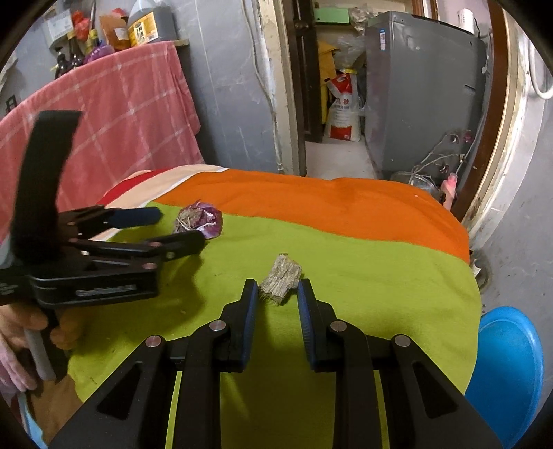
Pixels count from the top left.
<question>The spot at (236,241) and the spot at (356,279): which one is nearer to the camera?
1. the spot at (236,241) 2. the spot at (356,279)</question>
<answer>2</answer>
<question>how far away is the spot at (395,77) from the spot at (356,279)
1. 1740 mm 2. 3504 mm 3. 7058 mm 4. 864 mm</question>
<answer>4</answer>
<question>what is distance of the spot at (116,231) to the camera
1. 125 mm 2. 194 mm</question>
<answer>2</answer>
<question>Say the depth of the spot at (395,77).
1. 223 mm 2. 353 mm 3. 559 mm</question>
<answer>3</answer>
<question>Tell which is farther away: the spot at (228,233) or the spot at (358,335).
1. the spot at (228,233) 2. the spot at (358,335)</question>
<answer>1</answer>
